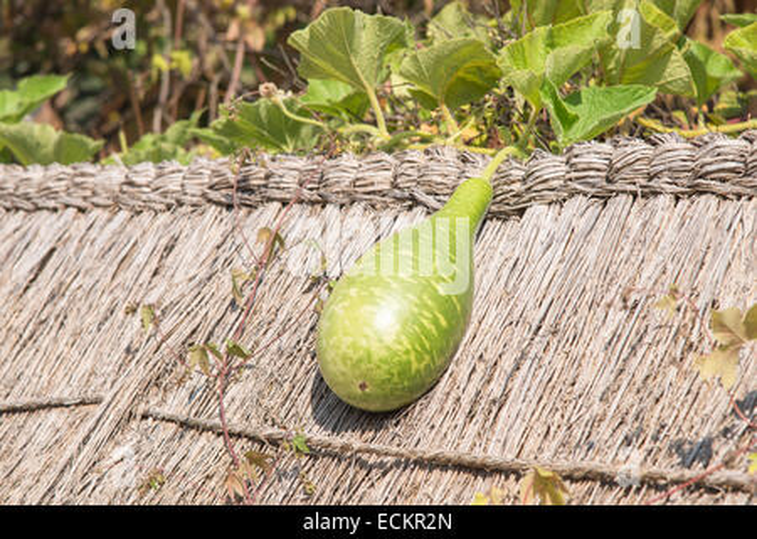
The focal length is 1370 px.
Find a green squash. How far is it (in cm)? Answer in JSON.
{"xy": [404, 307], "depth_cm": 157.6}
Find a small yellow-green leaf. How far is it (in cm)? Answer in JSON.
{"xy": [719, 366], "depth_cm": 143.9}
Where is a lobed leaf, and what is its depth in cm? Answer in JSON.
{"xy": [349, 46], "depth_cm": 194.8}
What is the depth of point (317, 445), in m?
1.620
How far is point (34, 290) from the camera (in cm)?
213.0
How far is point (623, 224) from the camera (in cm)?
167.4
